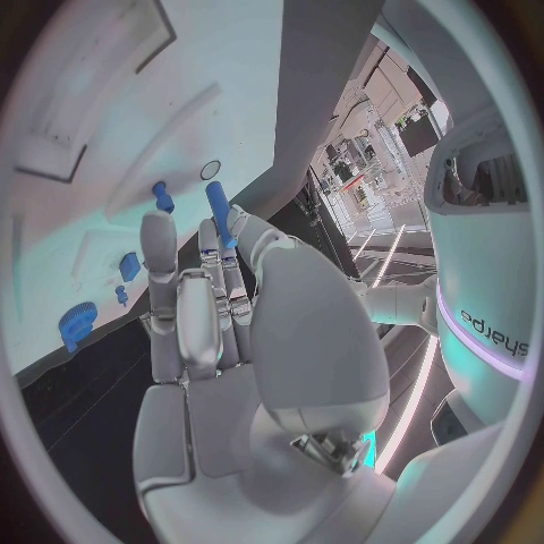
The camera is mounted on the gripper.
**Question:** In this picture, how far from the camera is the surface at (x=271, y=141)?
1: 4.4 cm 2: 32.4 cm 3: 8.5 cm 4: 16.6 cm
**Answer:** 4

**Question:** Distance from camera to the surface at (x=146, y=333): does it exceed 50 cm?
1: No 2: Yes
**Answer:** 2

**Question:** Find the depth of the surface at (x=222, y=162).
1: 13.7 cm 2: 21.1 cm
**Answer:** 1

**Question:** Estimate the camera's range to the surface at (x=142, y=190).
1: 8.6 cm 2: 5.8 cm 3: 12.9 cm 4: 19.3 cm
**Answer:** 1

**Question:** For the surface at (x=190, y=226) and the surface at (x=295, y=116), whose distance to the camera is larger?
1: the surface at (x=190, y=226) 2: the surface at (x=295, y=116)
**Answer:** 1

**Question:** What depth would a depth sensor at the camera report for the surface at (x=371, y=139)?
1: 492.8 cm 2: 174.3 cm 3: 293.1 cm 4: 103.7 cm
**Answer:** 2

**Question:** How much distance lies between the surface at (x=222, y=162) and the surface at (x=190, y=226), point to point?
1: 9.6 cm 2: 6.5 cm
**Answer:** 1

